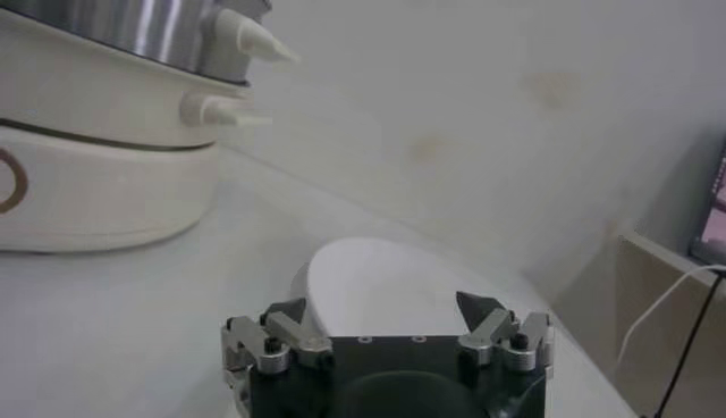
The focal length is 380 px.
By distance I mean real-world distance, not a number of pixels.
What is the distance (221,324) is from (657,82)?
74.7 centimetres

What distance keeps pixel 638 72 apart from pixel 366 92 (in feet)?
1.483

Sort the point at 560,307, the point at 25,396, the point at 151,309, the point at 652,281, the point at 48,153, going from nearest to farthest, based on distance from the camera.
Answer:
the point at 25,396
the point at 48,153
the point at 151,309
the point at 652,281
the point at 560,307

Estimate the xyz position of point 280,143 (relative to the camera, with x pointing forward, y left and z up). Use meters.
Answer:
(0.677, 0.154, 0.130)

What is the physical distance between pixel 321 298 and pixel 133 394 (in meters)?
0.145

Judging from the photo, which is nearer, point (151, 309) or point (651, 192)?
point (151, 309)

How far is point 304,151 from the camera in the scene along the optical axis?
0.679 metres

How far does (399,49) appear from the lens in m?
0.632

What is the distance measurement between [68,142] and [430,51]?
54.6cm

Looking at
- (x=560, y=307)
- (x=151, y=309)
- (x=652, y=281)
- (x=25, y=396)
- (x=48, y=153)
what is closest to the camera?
(x=25, y=396)

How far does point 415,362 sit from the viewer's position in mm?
147

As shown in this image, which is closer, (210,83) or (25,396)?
(25,396)

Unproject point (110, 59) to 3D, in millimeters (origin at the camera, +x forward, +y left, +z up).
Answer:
(218, 150, 92)

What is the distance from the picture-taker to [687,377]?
498 millimetres

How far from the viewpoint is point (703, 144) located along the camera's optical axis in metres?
0.640

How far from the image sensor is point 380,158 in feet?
2.221

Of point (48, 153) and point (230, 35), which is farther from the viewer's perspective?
point (230, 35)

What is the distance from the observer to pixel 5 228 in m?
0.227

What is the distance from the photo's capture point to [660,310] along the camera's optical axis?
23.93 inches

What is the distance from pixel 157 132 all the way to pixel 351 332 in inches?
8.17

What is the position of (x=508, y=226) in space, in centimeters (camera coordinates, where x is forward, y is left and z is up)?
(69.9, -26.8, -2.0)

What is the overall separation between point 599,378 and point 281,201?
0.463 metres

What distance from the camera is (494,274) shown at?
64.8cm
